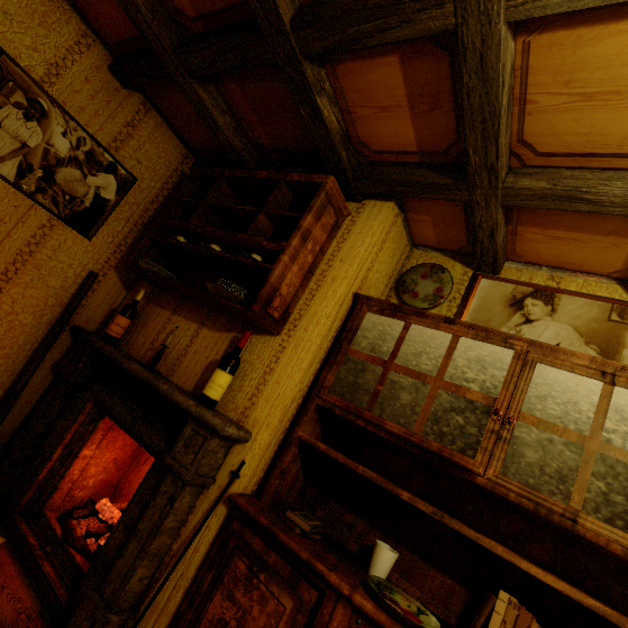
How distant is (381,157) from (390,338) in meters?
1.06

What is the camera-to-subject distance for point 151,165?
281 cm

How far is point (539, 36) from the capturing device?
126 cm

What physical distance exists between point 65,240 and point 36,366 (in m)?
0.88

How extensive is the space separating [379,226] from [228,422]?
1.43 m

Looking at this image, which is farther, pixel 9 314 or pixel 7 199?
pixel 9 314

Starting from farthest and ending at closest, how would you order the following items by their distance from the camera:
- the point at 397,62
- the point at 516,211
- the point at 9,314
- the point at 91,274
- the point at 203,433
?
the point at 91,274, the point at 9,314, the point at 516,211, the point at 203,433, the point at 397,62

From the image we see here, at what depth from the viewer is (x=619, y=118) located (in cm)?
137

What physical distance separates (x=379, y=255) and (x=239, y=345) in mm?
1039

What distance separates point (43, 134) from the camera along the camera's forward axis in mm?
2226

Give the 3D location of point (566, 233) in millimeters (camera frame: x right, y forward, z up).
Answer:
(1359, 1957, 436)

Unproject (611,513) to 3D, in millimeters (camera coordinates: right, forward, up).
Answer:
(1059, 1296, -712)

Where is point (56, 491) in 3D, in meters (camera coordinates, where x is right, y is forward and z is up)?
(-1.68, 2.33, -1.16)

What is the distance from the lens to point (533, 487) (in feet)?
4.65

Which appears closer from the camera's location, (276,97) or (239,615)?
(239,615)

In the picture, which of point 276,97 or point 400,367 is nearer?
point 400,367

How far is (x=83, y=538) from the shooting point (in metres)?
2.18

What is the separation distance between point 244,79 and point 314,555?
2.47 m

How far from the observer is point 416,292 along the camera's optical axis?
8.28 feet

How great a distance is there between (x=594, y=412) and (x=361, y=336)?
1.06 m

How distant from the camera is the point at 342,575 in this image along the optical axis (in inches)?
56.8

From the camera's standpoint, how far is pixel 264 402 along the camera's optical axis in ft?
6.37

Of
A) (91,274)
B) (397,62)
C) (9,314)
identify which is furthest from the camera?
(91,274)
